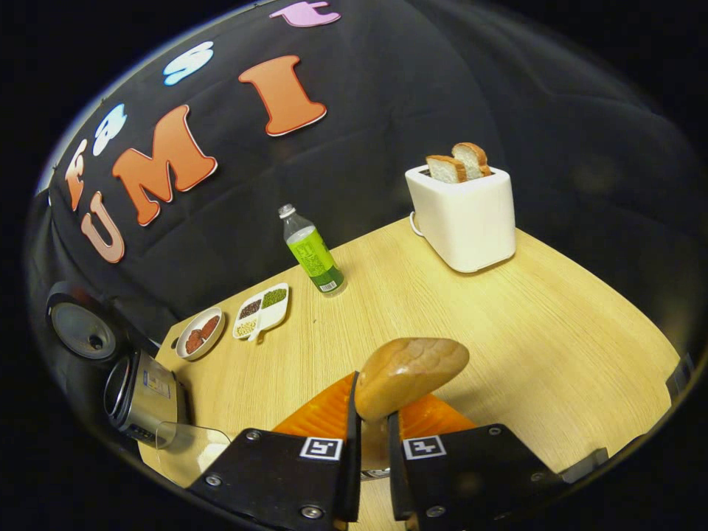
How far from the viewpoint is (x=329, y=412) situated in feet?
0.299

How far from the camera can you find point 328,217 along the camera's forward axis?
2.040 feet

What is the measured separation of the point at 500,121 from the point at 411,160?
0.319 meters

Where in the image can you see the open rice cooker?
[139,394]

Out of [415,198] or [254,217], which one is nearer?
[415,198]

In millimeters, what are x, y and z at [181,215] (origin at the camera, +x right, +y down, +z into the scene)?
(-508, -167, 541)

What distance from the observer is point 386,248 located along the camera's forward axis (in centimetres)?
51.5

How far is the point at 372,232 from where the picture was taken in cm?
61.3

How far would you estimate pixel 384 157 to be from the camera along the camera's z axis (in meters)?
0.547

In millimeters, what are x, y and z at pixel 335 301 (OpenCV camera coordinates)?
(-34, 75, 431)

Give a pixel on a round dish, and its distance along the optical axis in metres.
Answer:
(200, 334), 0.519 metres

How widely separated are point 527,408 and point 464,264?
0.237 meters

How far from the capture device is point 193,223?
563mm

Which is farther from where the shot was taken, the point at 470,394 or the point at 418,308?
the point at 418,308

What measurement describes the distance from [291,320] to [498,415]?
0.389 m

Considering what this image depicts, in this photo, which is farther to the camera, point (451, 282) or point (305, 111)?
point (305, 111)

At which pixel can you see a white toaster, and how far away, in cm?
(467, 217), 26.7 cm

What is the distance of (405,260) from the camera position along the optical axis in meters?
0.444

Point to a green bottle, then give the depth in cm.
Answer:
[313, 254], 39.8 cm

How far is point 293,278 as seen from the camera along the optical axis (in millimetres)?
585

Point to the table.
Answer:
(485, 332)

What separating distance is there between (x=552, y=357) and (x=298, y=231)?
0.411 meters

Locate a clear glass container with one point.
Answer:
(191, 443)
